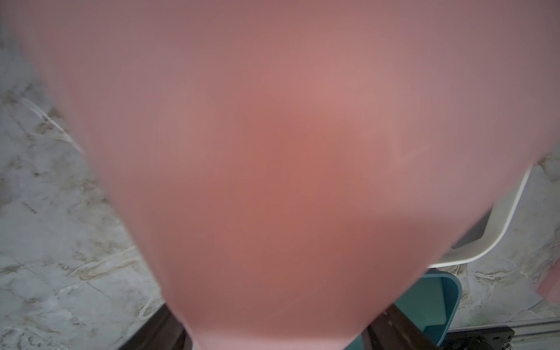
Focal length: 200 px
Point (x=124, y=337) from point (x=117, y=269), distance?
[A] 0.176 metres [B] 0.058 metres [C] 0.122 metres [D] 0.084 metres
C
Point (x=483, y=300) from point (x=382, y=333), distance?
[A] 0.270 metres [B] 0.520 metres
B
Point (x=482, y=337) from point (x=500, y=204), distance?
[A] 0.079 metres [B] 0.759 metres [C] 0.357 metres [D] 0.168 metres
C
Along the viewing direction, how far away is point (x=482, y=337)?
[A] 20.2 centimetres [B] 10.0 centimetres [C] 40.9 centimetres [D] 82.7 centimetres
C
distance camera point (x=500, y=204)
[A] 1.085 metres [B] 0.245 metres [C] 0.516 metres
B
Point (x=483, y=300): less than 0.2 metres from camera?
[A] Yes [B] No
B
